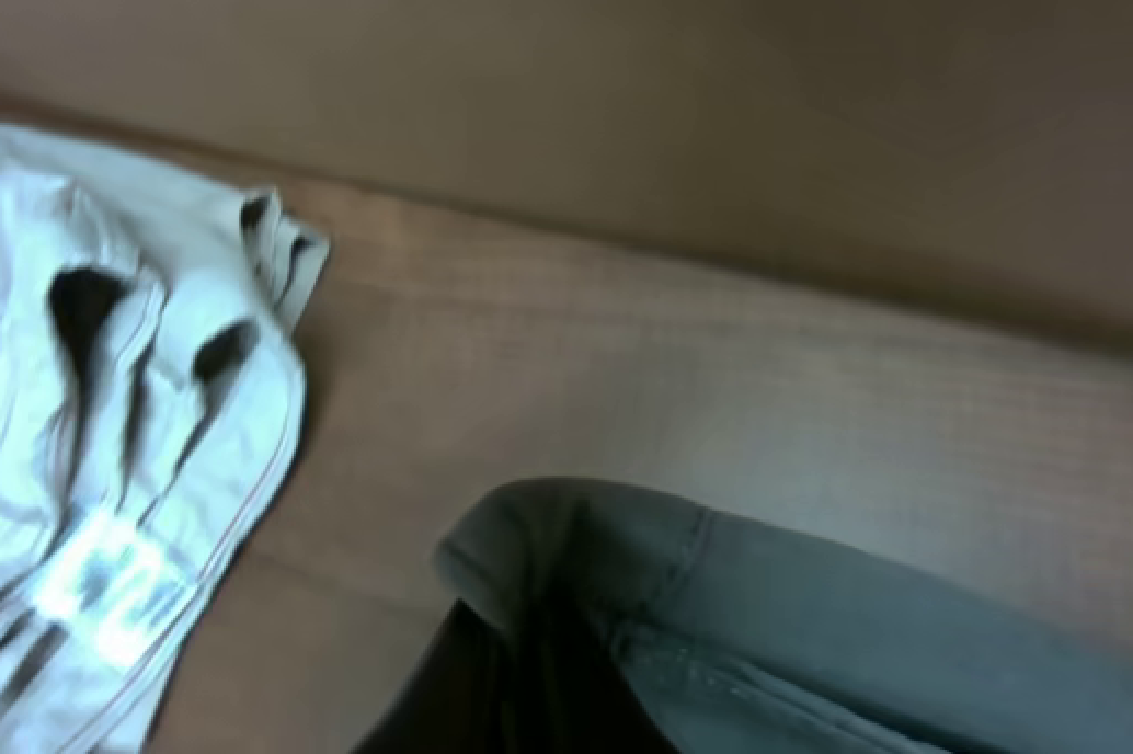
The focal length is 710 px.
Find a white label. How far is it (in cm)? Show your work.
Position in the image: (112, 588)
Edge pixels: (60, 548), (163, 630)
Size in the image = sqrt((163 - 60)^2 + (630 - 548)^2) = 132 px
Real size ≈ 4.8 cm
Depth = focal length * real size / size in the image = 710 * 4.8 / 132 = 25.8 cm
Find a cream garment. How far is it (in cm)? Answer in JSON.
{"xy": [165, 457], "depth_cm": 27.5}
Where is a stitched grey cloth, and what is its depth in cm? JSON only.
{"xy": [790, 645], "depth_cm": 24.4}
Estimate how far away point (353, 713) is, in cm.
26.3
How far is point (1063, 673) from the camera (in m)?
0.236
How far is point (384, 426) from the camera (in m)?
0.298
